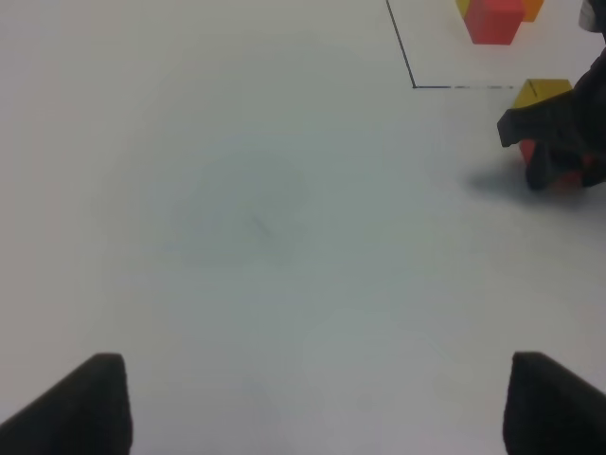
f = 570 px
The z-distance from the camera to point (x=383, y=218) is 0.44 m.
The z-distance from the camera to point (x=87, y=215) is 0.41 m.
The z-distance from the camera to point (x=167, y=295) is 0.38 m.
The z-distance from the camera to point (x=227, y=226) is 0.42 m.
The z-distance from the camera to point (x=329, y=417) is 0.35 m.
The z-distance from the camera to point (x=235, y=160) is 0.45 m.
